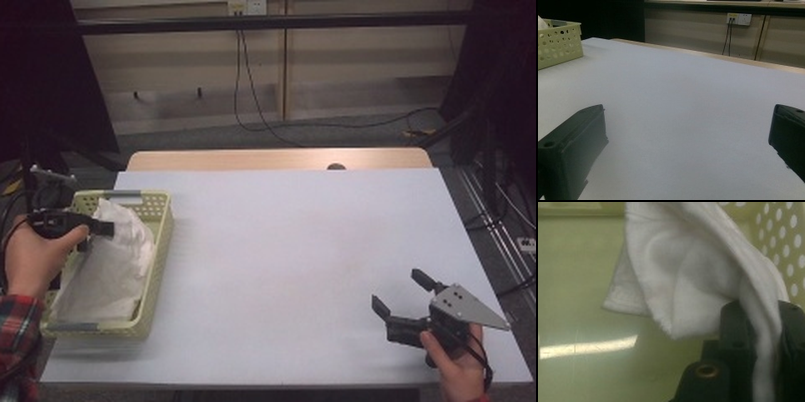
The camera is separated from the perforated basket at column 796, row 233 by 0.189 m.
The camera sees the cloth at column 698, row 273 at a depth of 0.113 m.
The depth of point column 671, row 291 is 0.118 m.
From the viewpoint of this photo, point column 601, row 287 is 0.238 m away.
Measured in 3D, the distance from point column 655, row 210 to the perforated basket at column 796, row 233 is 0.116 m.
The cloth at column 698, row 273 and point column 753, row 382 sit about 0.048 m from each other.
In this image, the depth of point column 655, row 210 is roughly 0.117 m.
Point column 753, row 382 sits 0.085 m from the camera.
